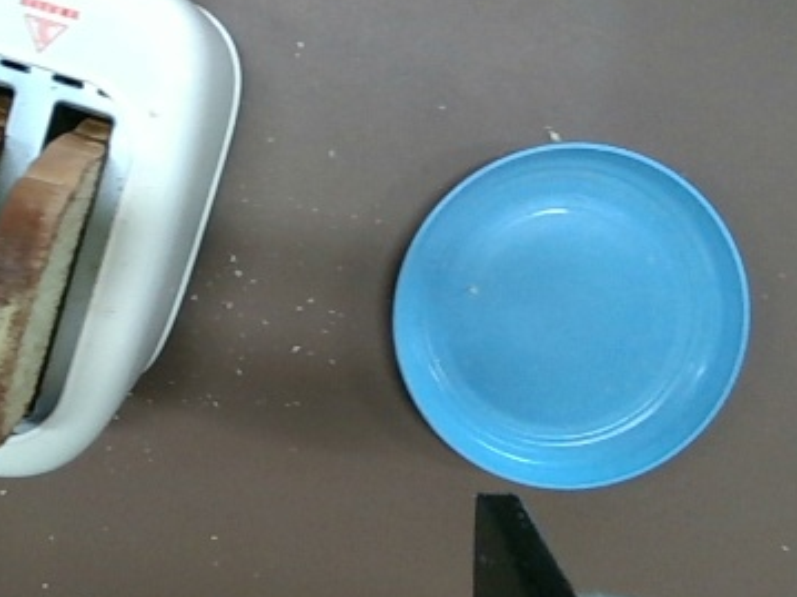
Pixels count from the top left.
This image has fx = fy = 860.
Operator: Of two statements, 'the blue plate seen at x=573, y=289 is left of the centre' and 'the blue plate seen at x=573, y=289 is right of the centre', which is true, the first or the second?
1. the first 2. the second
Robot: 2
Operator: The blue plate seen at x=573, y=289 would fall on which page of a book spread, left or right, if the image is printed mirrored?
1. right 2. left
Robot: 2
